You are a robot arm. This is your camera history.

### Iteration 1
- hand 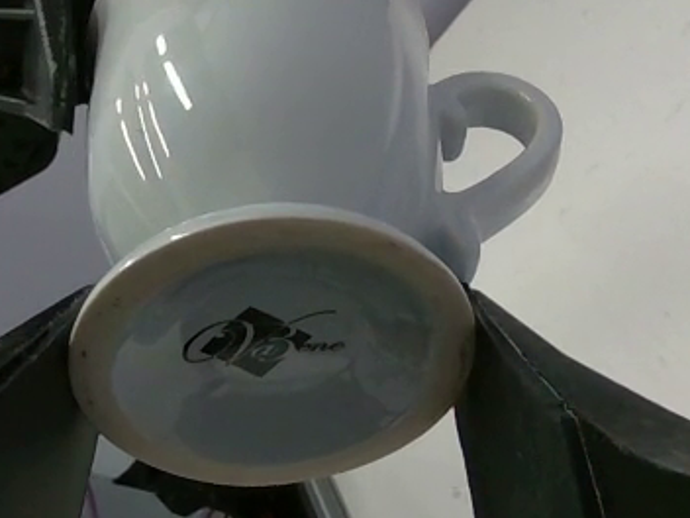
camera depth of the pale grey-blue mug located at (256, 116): 12.3 cm

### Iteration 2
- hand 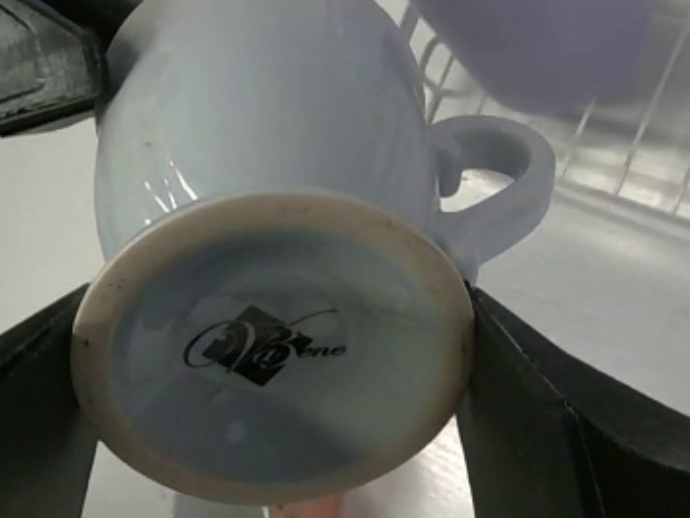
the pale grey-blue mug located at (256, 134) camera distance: 12.4 cm

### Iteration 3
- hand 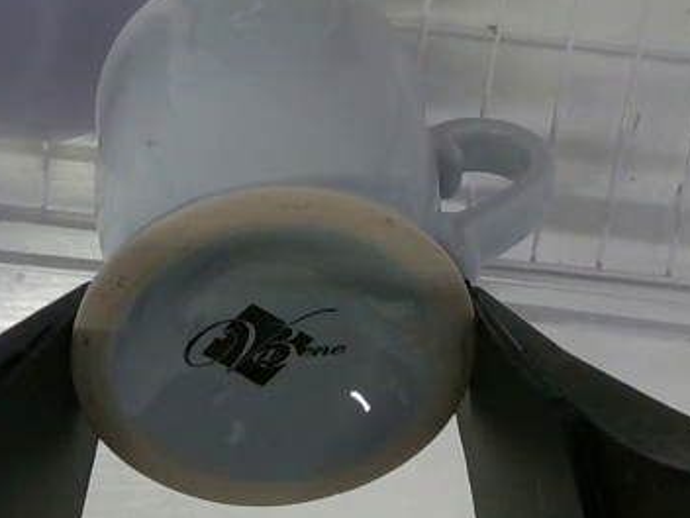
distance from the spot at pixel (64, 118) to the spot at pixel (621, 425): 19.3 cm
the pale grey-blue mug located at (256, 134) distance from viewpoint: 12.3 cm
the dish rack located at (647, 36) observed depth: 31.7 cm
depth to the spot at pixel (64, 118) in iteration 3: 22.7 cm

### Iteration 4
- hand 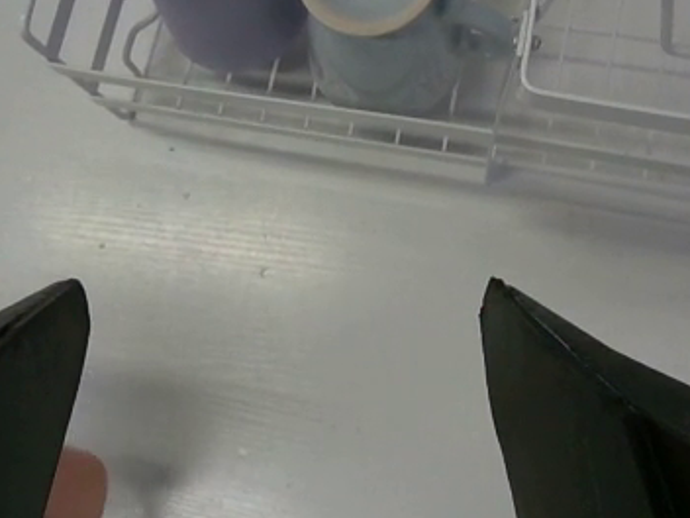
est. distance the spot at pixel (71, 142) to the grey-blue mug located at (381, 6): 25.7 cm

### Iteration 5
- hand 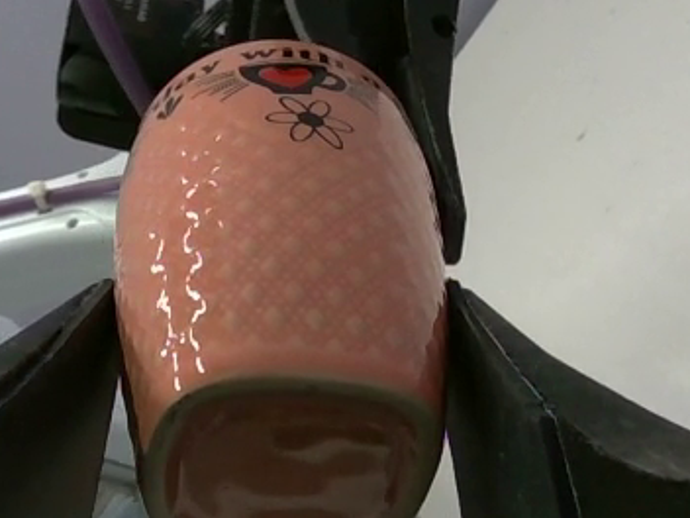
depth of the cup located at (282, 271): 12.1 cm
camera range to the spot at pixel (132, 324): 12.6 cm

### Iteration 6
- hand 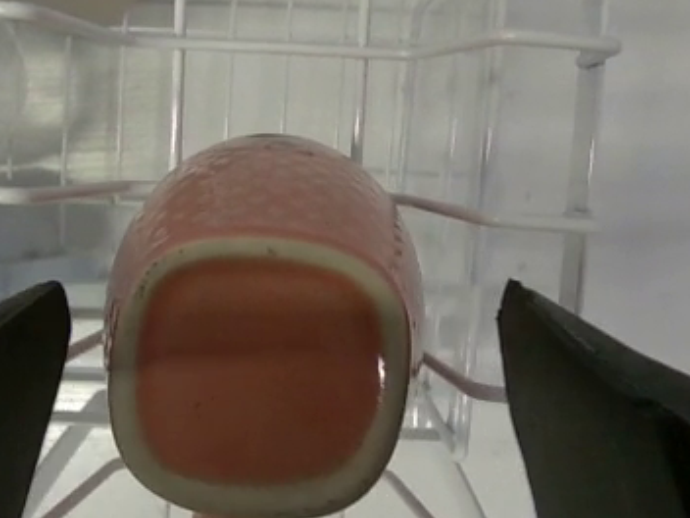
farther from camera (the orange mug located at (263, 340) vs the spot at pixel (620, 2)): the spot at pixel (620, 2)
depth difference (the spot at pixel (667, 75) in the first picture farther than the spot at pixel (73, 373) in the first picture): 44.2 cm
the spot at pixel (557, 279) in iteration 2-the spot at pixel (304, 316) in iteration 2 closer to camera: the spot at pixel (304, 316) in iteration 2
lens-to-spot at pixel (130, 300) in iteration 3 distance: 11.3 cm
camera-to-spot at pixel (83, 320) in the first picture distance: 11.3 cm
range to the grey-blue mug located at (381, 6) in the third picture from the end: 34.1 cm
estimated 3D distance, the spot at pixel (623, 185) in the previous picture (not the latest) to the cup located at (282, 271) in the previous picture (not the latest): 51.9 cm
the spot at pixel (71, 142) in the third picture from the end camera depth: 50.1 cm
